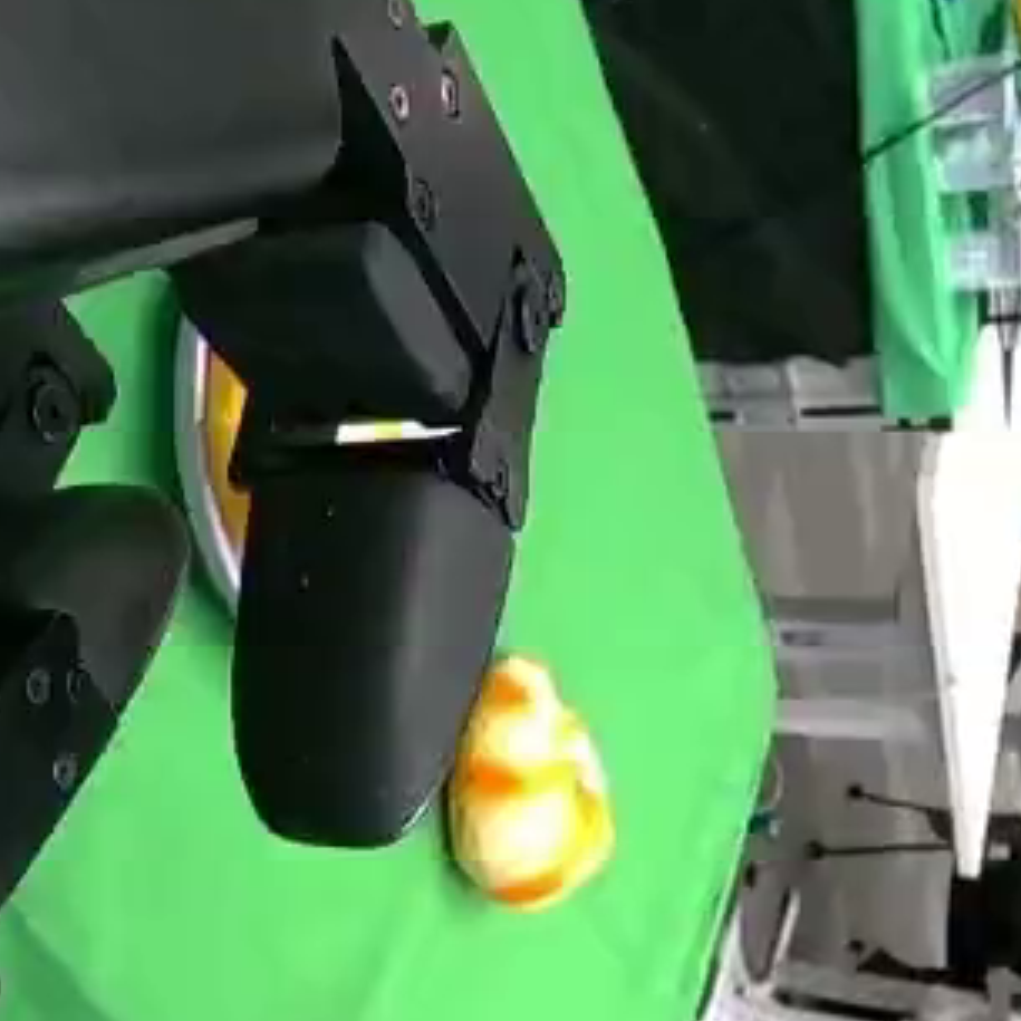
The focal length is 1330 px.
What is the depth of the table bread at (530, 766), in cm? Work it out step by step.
Real span: about 10.2 cm
Edges: (530, 661), (530, 908)
Apparent span = 908 - 661 = 247 px
Depth = focal length * real span / apparent span = 1330 * 10.2 / 247 = 54.9 cm
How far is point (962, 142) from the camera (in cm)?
102.1
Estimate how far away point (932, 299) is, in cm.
105.9
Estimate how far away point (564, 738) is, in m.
0.556
